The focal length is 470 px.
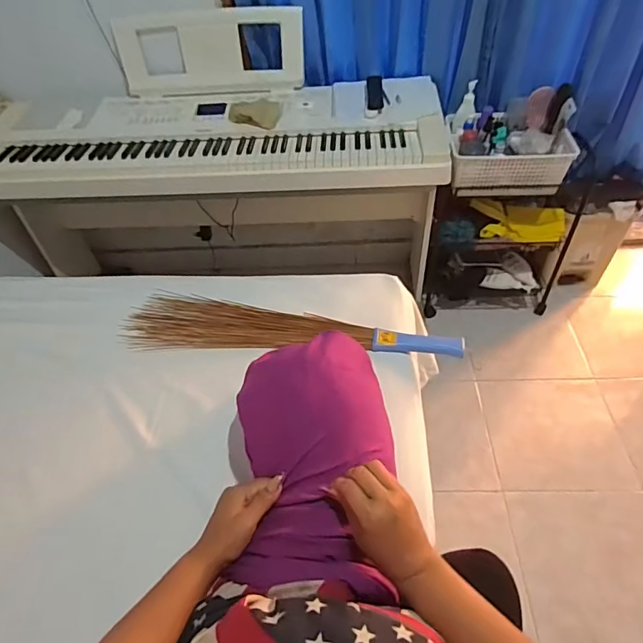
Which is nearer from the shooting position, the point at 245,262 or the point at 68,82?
the point at 68,82

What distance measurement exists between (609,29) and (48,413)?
1792mm

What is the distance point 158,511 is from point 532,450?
46.17 inches

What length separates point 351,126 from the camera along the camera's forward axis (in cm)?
137.5

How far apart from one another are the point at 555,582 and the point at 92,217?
6.082 feet

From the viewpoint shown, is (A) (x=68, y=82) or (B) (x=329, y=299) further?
(A) (x=68, y=82)

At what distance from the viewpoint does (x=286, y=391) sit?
61.6 centimetres

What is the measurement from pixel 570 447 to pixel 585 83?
1.122 meters

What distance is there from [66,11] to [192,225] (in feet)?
2.386

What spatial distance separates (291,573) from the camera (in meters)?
0.493

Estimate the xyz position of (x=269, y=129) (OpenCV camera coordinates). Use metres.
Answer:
(-0.153, -0.554, 1.385)

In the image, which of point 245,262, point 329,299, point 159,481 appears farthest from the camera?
point 245,262

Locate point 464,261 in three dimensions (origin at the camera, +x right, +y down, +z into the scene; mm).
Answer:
(547, -225, 1810)

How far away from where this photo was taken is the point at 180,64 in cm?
149.8

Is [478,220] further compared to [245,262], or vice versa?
[245,262]

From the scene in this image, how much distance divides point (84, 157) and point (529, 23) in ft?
4.346

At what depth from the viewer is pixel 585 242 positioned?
5.854 feet

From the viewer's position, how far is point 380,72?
1.528 meters

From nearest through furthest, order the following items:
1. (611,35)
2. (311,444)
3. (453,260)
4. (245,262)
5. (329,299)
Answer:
(311,444)
(329,299)
(611,35)
(453,260)
(245,262)

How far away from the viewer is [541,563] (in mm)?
1239

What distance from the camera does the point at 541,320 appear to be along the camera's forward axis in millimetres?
1816

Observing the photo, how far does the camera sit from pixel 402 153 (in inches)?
50.53

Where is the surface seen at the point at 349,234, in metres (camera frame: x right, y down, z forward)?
(0.113, -0.351, 1.935)
